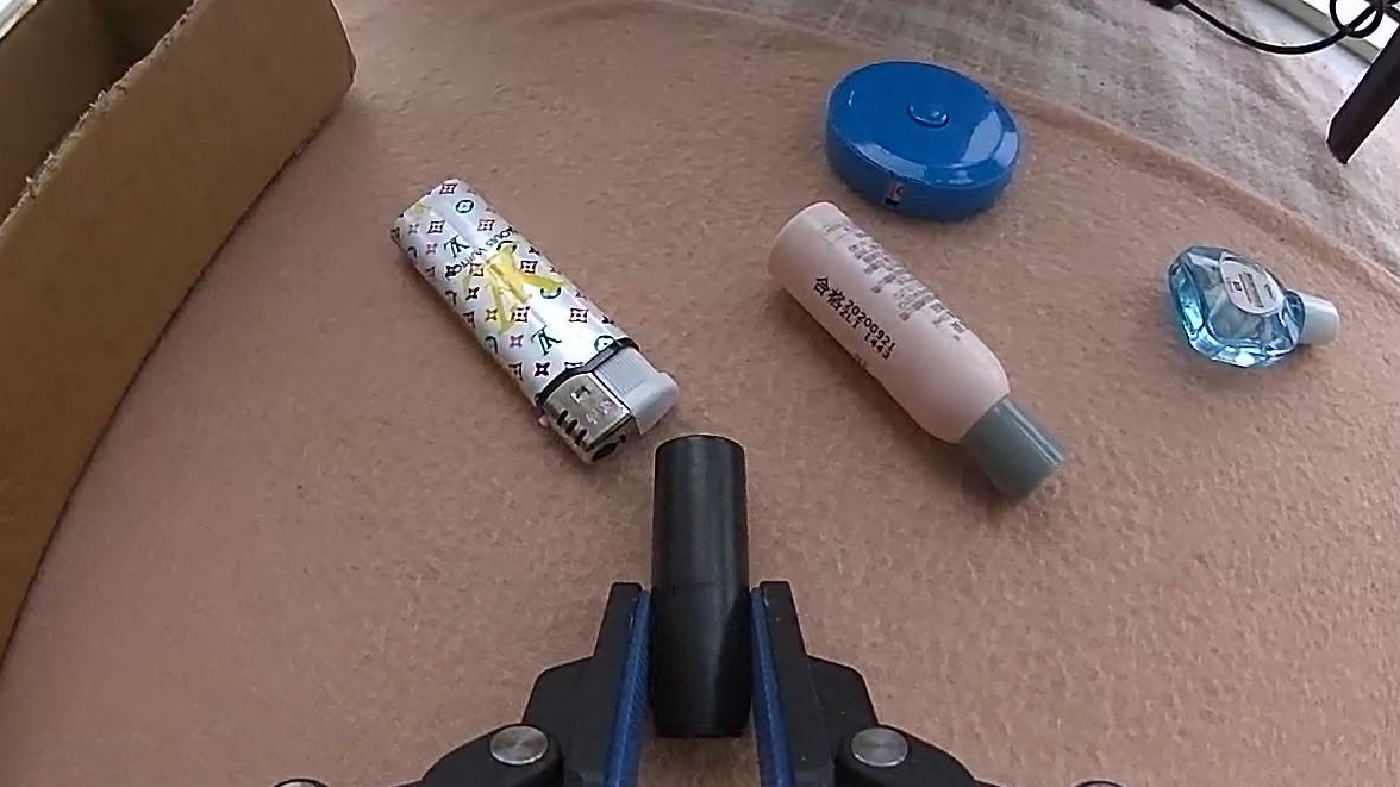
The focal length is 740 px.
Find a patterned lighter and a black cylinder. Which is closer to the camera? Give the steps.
Patterned lighter: pixel (522, 322), depth ≈ 14.6 cm
Black cylinder: pixel (695, 542), depth ≈ 12.1 cm
Depths: 12.1 < 14.6
Closer to the camera: black cylinder
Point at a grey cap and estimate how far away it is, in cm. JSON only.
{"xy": [1014, 450], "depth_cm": 12.6}
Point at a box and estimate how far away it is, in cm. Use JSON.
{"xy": [100, 185], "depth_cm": 12.1}
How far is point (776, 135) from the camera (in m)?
0.182
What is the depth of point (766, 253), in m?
0.164
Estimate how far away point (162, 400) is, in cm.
15.4
